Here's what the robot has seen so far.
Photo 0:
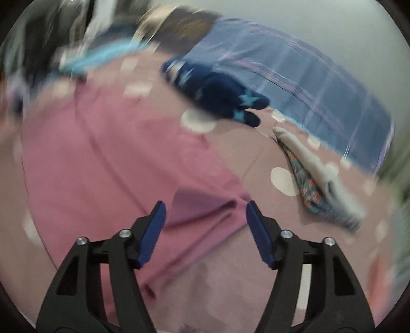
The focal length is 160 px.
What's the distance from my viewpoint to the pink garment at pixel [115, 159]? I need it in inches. 7.4 in
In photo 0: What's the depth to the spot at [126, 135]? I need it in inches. 8.7 in
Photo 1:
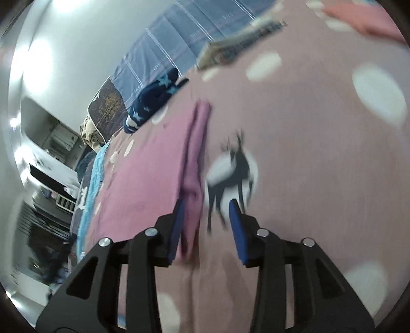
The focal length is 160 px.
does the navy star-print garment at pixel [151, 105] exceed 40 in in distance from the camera no
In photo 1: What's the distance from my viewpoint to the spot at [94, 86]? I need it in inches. 45.4 in
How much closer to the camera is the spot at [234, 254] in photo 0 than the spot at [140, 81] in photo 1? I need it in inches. 33.8 in
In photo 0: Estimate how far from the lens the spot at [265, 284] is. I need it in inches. 5.0 in
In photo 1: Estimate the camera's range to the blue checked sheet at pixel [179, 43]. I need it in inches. 31.8 in
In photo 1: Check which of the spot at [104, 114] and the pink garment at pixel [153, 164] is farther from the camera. the spot at [104, 114]
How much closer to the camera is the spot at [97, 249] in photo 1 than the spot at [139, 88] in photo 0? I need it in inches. 11.4 in
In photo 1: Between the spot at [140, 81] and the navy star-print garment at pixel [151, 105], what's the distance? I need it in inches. 30.1 in
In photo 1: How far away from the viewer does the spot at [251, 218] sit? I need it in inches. 3.7 in
